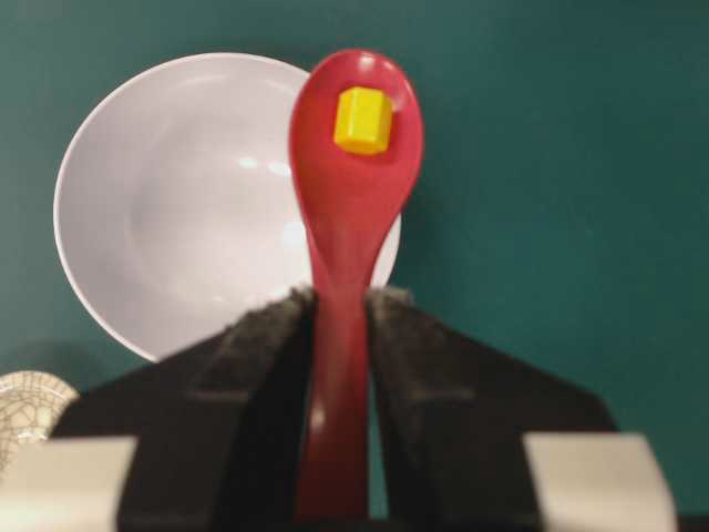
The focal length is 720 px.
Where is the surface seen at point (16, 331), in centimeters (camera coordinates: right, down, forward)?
(-16.4, 2.7, 35.4)

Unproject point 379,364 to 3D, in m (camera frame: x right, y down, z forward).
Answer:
(0.005, 0.014, 0.118)

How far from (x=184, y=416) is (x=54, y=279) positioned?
1.003 ft

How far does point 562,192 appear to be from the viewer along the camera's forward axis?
0.423 meters

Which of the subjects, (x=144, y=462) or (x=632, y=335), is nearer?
(x=144, y=462)

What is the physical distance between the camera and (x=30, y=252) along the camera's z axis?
363 millimetres

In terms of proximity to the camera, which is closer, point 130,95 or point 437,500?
point 437,500

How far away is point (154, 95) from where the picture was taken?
33.7 cm

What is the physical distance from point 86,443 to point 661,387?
0.387m

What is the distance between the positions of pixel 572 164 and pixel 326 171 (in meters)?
0.305

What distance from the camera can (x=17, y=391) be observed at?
0.323 meters

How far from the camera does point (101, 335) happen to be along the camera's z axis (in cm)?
36.1

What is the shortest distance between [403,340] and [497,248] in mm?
307

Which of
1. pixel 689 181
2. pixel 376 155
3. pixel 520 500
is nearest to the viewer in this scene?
pixel 520 500

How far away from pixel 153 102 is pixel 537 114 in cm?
22.6

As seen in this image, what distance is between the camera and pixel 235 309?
359mm

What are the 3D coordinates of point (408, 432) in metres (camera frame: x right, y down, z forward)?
(0.007, 0.019, 0.088)

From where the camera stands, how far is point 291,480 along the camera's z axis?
125mm

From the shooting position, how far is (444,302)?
1.298ft

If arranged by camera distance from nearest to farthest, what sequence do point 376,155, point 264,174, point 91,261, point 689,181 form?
point 376,155, point 91,261, point 264,174, point 689,181

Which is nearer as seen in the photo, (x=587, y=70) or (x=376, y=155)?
(x=376, y=155)

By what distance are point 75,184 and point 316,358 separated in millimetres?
219

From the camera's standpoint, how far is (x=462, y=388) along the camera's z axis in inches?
3.55
